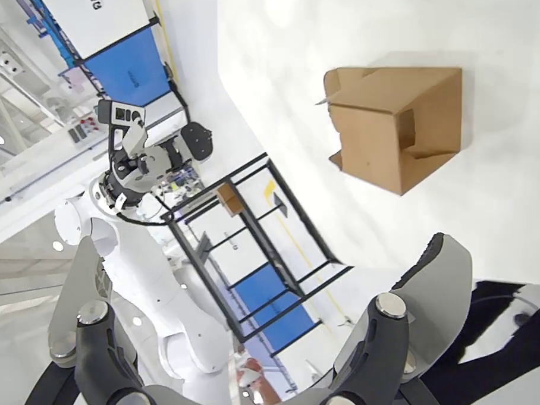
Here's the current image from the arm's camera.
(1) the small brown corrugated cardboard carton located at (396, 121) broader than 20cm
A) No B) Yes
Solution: A
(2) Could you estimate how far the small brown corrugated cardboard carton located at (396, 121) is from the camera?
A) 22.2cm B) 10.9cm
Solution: A
